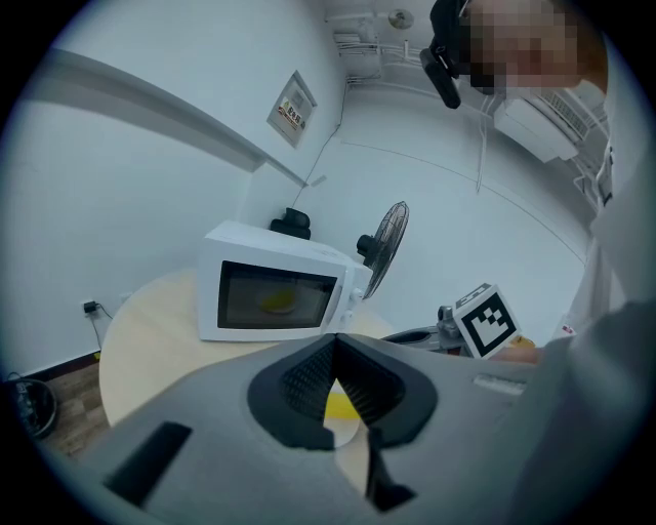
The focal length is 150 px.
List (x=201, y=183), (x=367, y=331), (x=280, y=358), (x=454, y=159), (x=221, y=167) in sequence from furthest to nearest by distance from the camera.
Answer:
(x=454, y=159) → (x=221, y=167) → (x=201, y=183) → (x=367, y=331) → (x=280, y=358)

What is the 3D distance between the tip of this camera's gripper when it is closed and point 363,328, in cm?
54.8

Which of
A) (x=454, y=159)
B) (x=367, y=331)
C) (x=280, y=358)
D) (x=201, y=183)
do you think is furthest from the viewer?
(x=454, y=159)

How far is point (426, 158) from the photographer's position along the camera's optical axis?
1.325 m

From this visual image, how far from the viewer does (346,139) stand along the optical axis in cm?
154.1

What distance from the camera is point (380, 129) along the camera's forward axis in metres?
1.423

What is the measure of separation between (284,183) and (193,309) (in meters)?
1.341

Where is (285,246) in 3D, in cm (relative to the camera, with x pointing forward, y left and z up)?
(36.3, 11.1, 3.4)

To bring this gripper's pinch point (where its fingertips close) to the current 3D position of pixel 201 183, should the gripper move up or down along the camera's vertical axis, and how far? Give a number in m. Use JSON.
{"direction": "up", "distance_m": 0.551}

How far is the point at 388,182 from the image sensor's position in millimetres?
1463

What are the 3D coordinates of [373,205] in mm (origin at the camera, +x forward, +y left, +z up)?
(1527, -436, 572)

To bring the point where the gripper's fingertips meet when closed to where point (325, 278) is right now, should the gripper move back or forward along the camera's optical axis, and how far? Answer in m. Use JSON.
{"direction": "forward", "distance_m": 0.274}

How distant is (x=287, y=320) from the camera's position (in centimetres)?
37.5

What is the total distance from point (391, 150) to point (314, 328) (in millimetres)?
1858

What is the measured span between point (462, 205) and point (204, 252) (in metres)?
1.974

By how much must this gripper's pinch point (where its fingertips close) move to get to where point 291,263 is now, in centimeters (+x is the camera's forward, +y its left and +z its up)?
(21.4, 9.3, 4.8)

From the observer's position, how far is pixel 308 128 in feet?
4.025

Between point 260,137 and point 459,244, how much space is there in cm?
198.3

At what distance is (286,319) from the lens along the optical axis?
14.64 inches

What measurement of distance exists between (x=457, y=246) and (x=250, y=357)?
184.2cm

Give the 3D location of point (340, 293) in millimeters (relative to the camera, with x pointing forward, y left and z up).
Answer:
(411, -25, -89)

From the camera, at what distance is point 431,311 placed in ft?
4.785

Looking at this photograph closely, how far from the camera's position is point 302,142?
1264 millimetres

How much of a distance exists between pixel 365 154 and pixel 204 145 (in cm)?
150.6

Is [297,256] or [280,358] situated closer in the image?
[280,358]

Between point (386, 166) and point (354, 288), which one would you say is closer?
point (354, 288)

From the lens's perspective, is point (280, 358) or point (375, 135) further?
point (375, 135)
